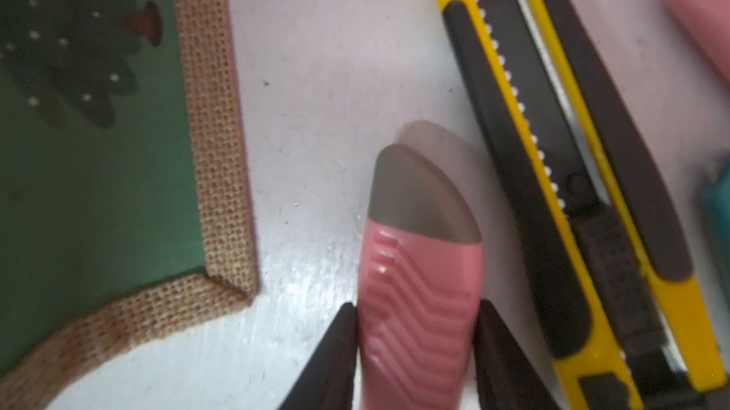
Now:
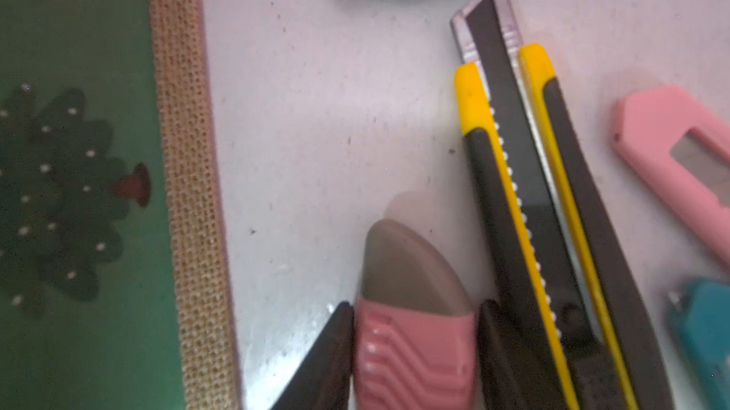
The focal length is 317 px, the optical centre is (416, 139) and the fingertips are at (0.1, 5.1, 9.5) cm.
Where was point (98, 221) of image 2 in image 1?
[110, 51]
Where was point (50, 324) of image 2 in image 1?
[69, 136]
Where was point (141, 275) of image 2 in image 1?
[156, 113]
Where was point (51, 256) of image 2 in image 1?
[64, 71]
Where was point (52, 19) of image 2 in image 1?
out of view
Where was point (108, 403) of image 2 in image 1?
[130, 224]
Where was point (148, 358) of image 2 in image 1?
[166, 191]
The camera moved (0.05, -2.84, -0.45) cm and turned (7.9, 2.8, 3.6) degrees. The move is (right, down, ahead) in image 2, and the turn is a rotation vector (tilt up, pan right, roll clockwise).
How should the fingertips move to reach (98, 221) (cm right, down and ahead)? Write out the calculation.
Same point in image 1: (110, 51)
Lens distortion: small, but non-square pixels can throw off triangulation
Estimated depth ~ 9.2 cm
Right of the camera ~ -9.2 cm
Down from the camera ~ 2.2 cm
Offset = (right, down, depth) - fingertips = (-9.2, 2.2, 9.2) - (0.1, 5.1, 9.5) = (-9.3, -2.9, -0.3) cm
Between the fingers? no
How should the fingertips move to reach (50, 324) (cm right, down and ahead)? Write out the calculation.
Same point in image 1: (69, 136)
Lens distortion: small, but non-square pixels can throw off triangulation
Estimated depth ~ 8.2 cm
Right of the camera ~ -9.5 cm
Down from the camera ~ 4.5 cm
Offset = (right, down, depth) - fingertips = (-9.5, 4.5, 8.2) - (0.1, 5.1, 9.5) = (-9.6, -0.6, -1.3) cm
Between the fingers? no
